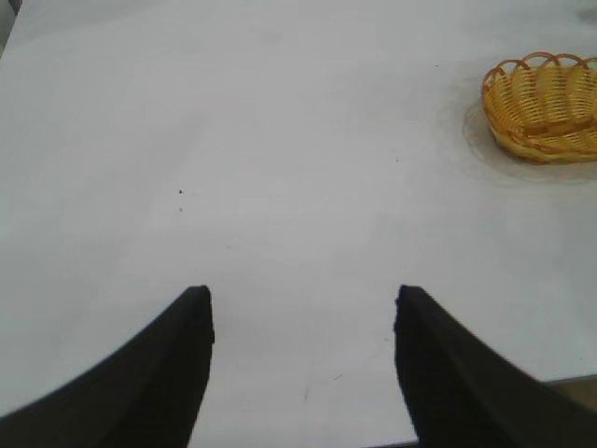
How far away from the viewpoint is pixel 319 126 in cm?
48.4

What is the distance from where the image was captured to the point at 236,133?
48.1 cm

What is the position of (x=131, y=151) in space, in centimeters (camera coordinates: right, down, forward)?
(-16.7, -5.8, 46.9)

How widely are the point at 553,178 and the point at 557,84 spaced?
3.78 inches

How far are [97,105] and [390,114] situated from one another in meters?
0.30

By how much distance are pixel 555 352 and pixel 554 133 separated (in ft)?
0.67

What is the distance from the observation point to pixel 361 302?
14.88 inches

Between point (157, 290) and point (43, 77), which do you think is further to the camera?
point (43, 77)

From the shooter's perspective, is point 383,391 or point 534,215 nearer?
point 383,391

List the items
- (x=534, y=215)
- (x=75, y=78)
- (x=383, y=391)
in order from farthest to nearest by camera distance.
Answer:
(x=75, y=78) → (x=534, y=215) → (x=383, y=391)

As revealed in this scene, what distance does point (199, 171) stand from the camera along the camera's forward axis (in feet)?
1.49

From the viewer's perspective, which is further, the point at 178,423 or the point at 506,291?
the point at 506,291

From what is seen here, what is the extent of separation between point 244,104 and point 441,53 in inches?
9.04

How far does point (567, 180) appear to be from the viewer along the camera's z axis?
439 mm

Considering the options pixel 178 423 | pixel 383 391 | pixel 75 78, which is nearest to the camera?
pixel 178 423

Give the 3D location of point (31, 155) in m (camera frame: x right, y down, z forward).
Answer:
(-0.263, -0.054, 0.467)

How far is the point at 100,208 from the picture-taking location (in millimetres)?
432

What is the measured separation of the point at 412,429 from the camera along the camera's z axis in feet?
1.07

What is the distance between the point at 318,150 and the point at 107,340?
0.25m

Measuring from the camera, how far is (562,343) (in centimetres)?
35.7

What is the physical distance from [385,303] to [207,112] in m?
0.27

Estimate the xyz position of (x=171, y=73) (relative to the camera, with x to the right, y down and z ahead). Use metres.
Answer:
(-0.146, -0.152, 0.532)

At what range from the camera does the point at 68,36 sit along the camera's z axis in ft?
1.87
